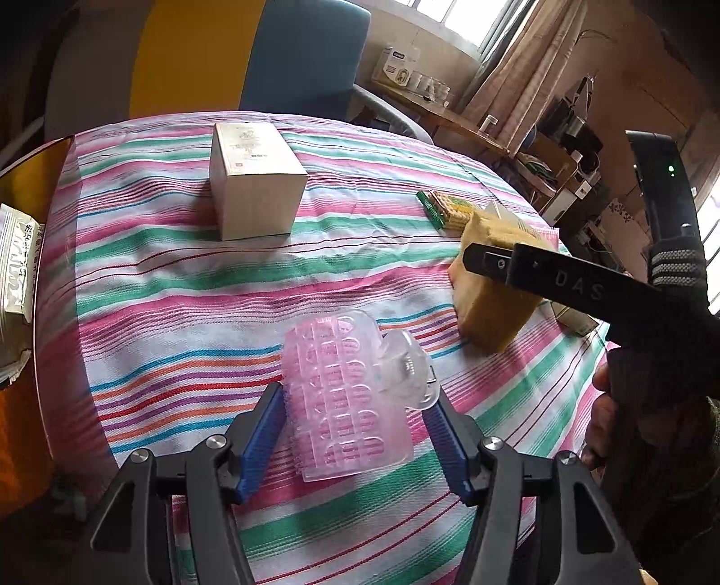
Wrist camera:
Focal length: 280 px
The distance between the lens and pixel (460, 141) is 1.027 meters.
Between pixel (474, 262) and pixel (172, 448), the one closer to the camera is pixel (172, 448).
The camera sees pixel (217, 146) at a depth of 0.151 meters.
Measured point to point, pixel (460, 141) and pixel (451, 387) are 1.287 meters apart.
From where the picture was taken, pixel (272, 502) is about 0.091 meters away.
